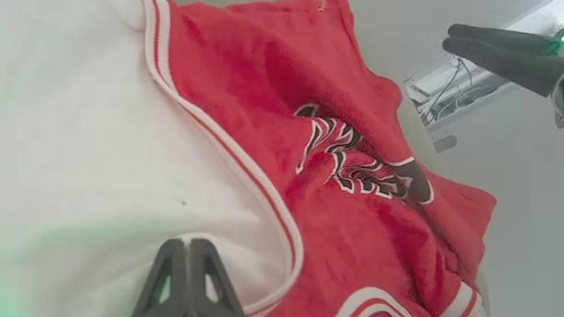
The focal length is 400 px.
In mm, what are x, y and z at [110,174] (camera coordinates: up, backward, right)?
(-5, -115, -53)

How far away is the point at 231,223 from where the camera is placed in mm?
139

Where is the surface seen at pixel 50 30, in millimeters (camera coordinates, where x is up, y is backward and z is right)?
(41, -115, -73)

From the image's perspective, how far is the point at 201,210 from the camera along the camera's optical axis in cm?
13.3

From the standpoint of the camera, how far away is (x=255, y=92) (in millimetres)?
192

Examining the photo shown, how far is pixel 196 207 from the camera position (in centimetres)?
13.3

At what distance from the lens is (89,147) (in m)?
0.114

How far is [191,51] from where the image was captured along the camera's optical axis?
6.60 inches

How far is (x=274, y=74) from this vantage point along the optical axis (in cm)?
19.8

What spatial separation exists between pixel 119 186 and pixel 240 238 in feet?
0.156

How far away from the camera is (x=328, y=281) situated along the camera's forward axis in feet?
0.610

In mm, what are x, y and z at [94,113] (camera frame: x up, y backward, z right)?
(15, -121, -61)

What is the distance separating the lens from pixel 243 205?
5.77 inches
